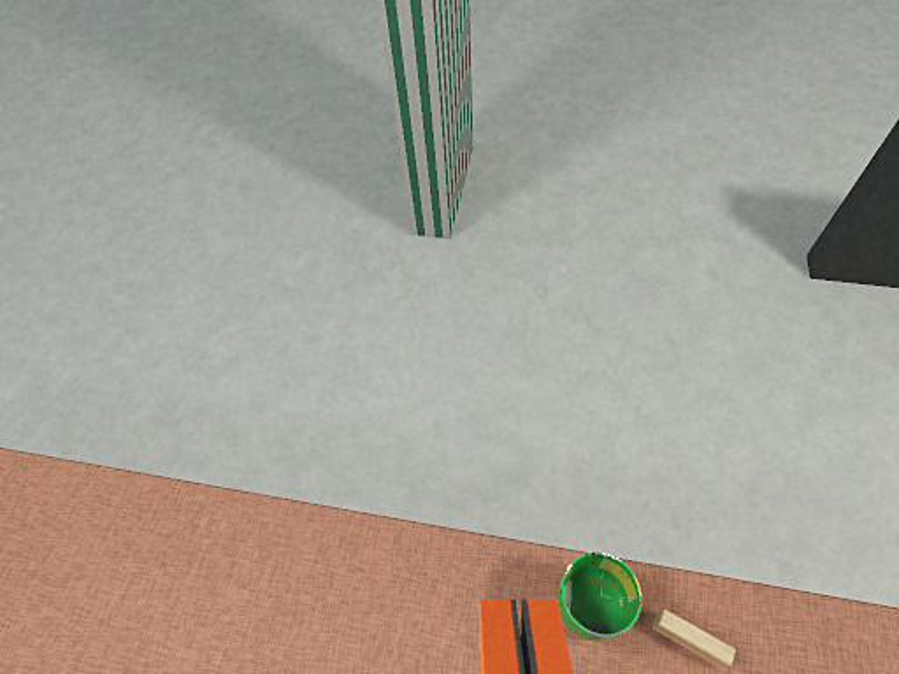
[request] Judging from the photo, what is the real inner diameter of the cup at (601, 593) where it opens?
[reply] 6 cm
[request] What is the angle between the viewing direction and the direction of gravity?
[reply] 33°
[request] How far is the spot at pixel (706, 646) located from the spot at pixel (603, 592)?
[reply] 8 cm
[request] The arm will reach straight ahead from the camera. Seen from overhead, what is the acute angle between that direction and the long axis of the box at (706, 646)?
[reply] 54°
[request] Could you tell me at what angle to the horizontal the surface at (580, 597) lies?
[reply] 0°
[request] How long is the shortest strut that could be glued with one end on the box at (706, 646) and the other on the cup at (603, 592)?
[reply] 2 cm
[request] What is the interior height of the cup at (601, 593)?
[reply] 5 cm
